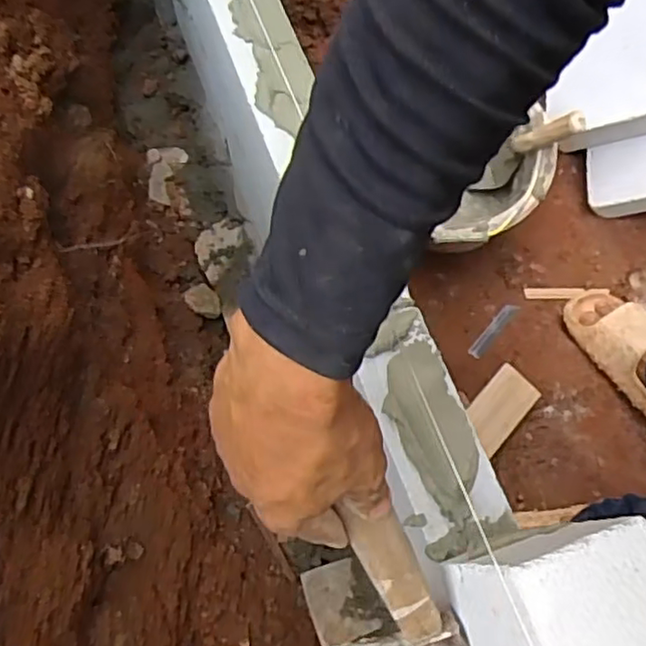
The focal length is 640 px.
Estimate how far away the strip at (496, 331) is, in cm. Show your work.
Endpoints: (514, 305), (471, 356)
True span ≈ 11.5 cm
Span in pixels = √((514 - 471)² + (356 - 305)²) = 67 px
Depth = focal length · true span / span in pixels = 640 · 11.5 / 67 = 109.9 cm
